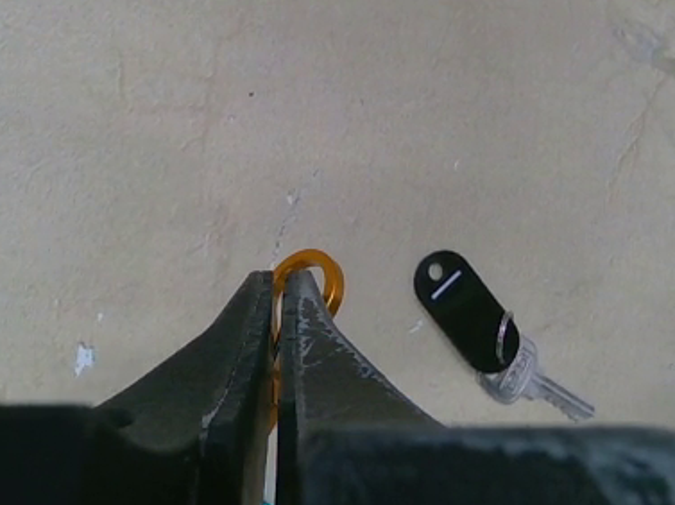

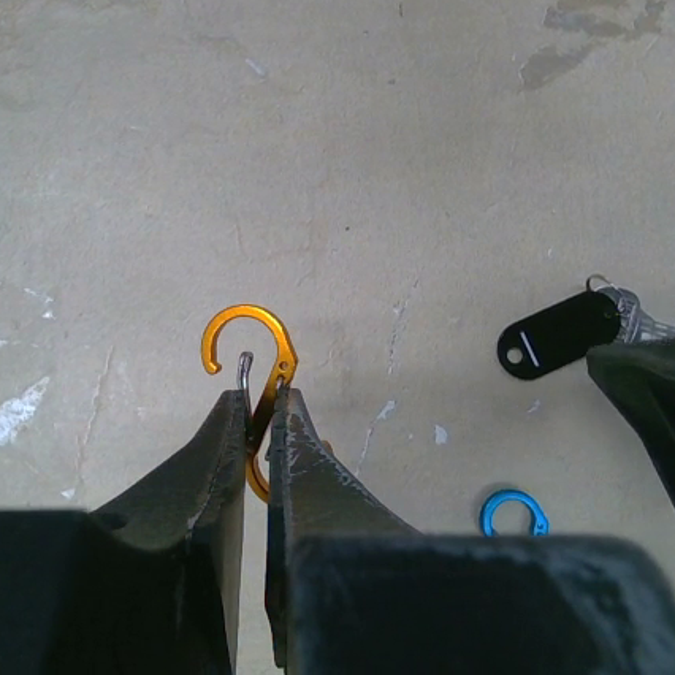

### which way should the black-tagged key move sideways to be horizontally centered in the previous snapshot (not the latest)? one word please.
left

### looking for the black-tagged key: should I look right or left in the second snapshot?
right

